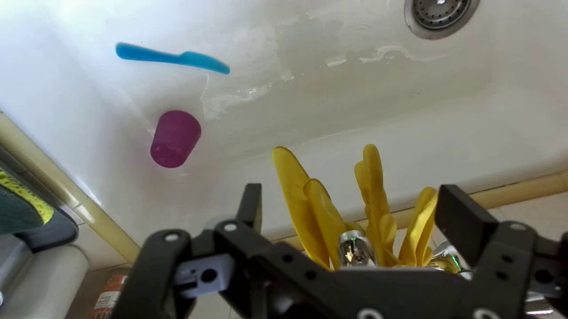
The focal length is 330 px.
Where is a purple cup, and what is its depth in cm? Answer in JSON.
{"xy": [178, 130], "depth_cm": 55.1}
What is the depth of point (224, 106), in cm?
57.6
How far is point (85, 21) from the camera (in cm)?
47.8
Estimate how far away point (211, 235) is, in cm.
11.8
